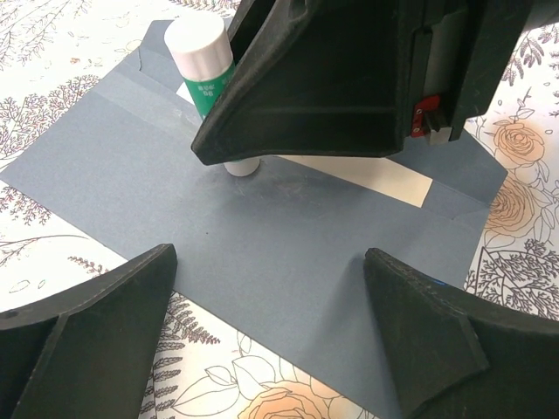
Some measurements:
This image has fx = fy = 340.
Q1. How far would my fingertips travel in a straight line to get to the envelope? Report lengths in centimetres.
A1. 0.8

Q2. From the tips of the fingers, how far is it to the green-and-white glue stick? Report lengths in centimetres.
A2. 8.7

